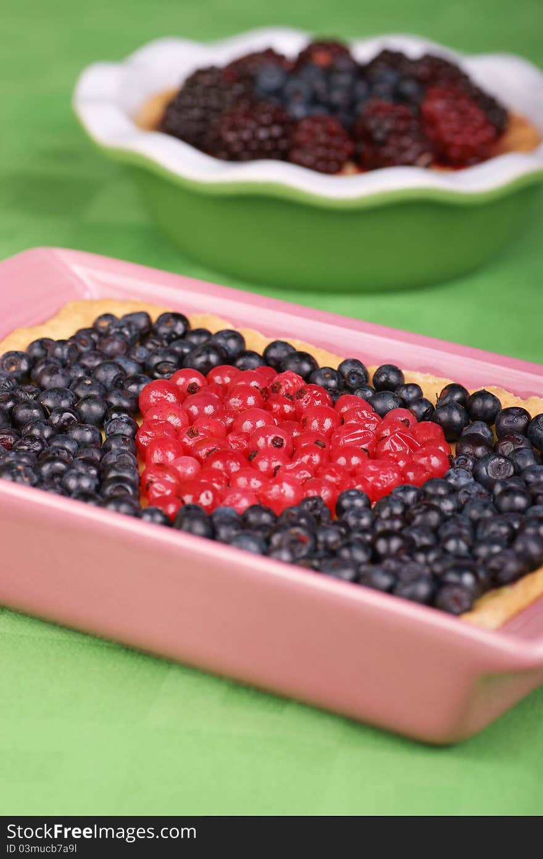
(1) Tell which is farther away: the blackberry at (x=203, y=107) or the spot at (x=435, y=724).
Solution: blackberry at (x=203, y=107)
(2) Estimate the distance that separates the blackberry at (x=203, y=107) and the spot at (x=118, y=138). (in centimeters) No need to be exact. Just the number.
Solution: 4
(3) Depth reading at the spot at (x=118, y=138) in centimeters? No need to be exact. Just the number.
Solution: 51
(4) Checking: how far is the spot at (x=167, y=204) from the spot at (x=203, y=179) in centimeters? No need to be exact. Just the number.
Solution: 3
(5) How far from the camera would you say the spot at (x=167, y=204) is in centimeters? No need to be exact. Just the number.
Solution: 52
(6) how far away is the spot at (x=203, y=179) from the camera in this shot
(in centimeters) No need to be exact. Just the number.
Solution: 50
